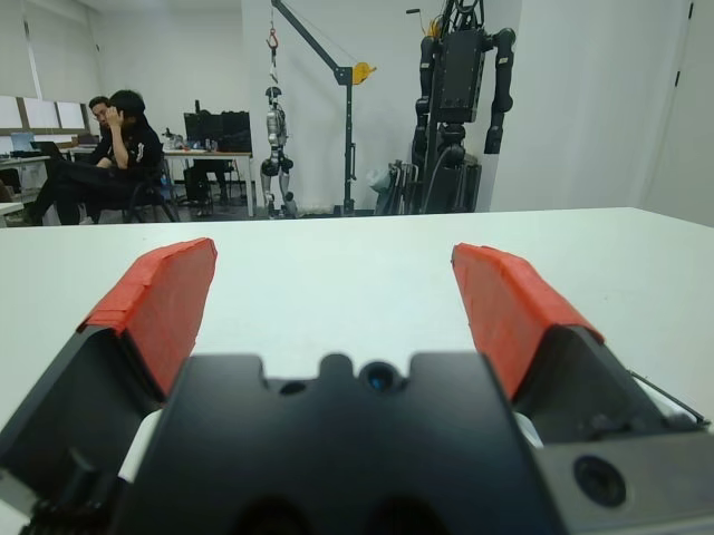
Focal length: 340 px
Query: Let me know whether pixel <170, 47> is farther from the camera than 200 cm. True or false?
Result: true
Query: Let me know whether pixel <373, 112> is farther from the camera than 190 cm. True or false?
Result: true
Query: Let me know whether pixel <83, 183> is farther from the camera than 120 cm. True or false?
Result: true
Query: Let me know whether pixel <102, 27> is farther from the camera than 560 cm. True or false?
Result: false
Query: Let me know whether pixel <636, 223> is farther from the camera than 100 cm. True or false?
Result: false
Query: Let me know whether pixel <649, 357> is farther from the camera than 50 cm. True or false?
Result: false
